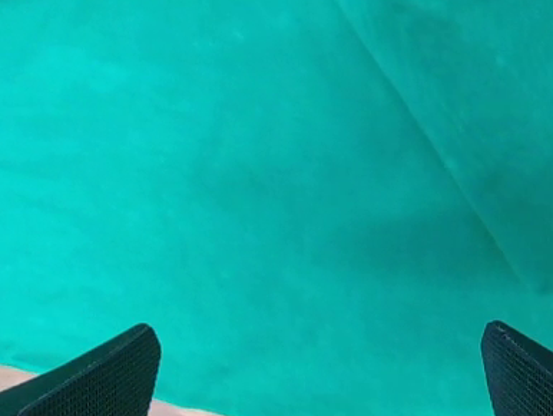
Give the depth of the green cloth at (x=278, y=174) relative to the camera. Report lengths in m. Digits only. 0.219
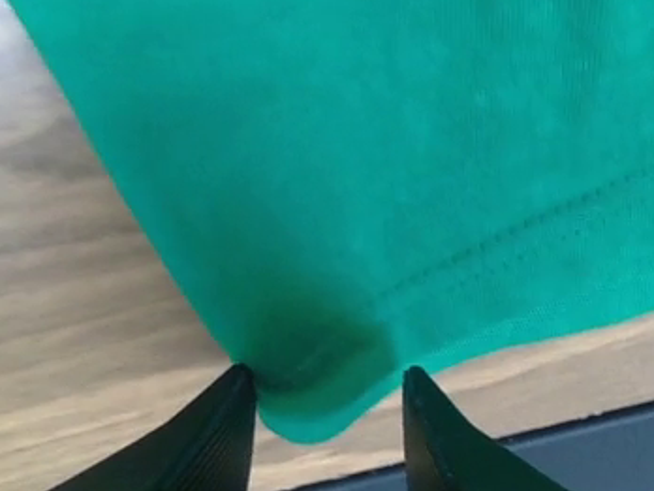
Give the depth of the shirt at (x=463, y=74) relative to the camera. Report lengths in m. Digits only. 0.122
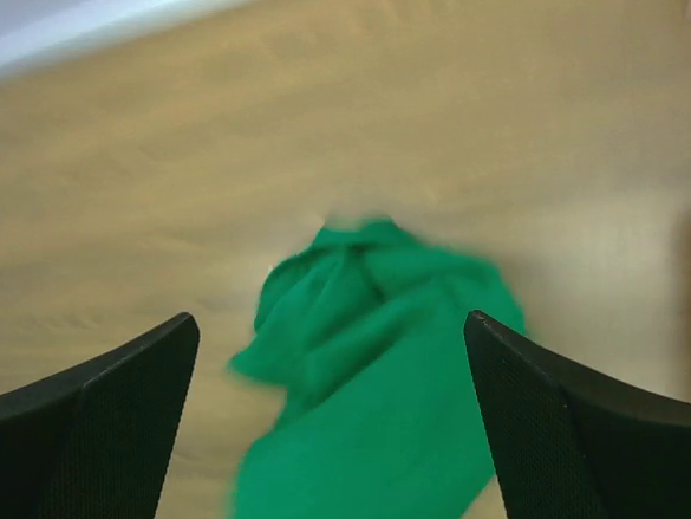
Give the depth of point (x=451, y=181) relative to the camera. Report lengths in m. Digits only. 0.386
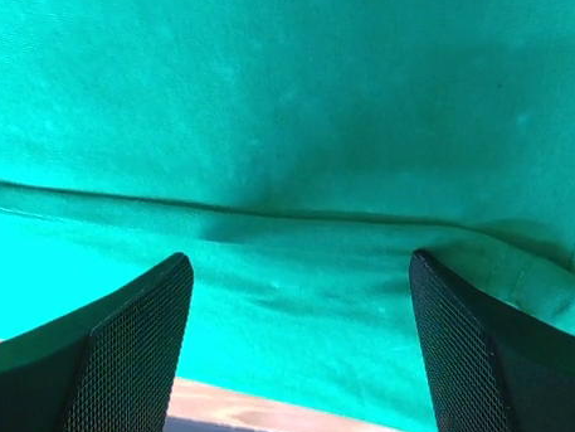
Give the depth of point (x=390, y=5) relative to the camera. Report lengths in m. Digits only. 0.099
